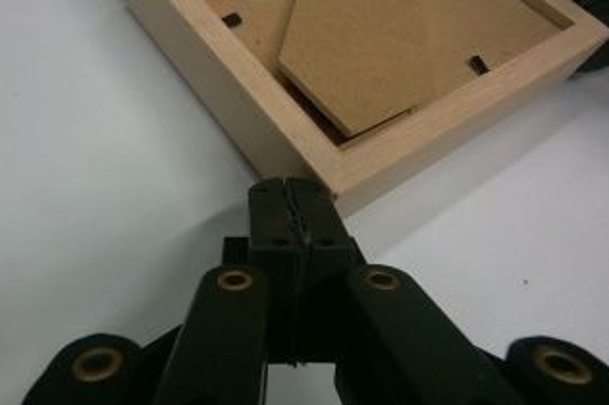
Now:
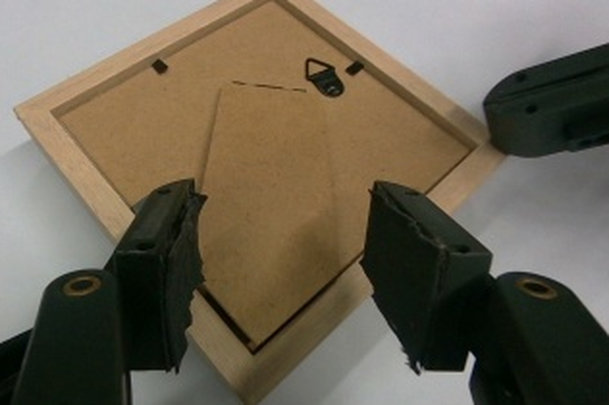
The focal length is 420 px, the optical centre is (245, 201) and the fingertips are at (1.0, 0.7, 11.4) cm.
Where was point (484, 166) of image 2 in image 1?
[583, 40]
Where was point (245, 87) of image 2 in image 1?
out of view
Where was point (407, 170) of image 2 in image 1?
[498, 37]
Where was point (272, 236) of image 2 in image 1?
[365, 52]
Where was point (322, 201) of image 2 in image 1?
[415, 38]
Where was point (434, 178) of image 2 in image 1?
[526, 48]
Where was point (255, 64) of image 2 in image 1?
out of view
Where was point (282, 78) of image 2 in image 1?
out of view
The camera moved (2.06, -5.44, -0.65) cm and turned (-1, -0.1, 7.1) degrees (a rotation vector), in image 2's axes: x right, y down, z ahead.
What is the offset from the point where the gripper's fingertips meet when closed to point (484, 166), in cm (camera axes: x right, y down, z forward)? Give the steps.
Match in image 1: (583, 40)
Lens distortion: small
With the camera's turn undone = (583, 40) rotated by (1, 0.1, -7.1) degrees = (564, -10)
Shift in y = -10 − 166 = -176 px
Pixels from centre = -10 − 201 = -211 px
Depth = (focal length × move down − pixels from centre × move ahead) / shift = (420 × (-5.44) − (-211) × (-0.65)) / (-176) = (-2284.8 − 137.15) / (-176) = -2421.95 / (-176) = 13.8 cm
Right of the camera = (x − centre x) × depth / focal length = (484 − 245) × 13.8 / 420 = 7.9 cm
Down from the camera = (y − centre y) × depth / focal length = (166 − 201) × 13.8 / 420 = -1.1 cm
From the fingertips = (right, down, depth) − fingertips = (7.9, -1.1, 13.8) − (1.0, 0.7, 11.4) = (6.9, -1.8, 2.4) cm
Between the fingers? no
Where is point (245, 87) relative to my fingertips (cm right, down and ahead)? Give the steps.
Match in image 1: out of view, so can't triangulate
Estimated depth ≈ 14.9 cm
Right of the camera = (x − centre x) × depth / focal length = (245 − 245) × 14.9 / 420 = 0.0 cm
Down from the camera = (y − centre y) × depth / focal length = (87 − 201) × 14.9 / 420 = -4.0 cm
From the fingertips = (right, down, depth) − fingertips = (0.0, -4.0, 14.9) − (1.0, 0.7, 11.4) = (-1.0, -4.7, 3.5) cm
Between the fingers? no
